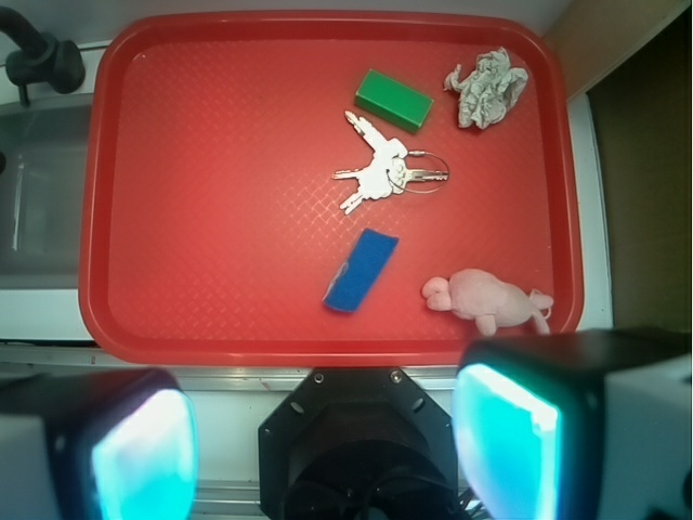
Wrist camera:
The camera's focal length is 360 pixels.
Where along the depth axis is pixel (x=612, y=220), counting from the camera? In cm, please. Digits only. 29.9
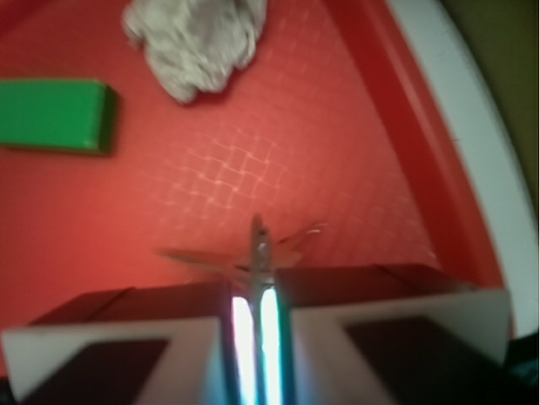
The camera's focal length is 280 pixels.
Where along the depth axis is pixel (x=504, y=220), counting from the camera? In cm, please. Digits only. 12.7
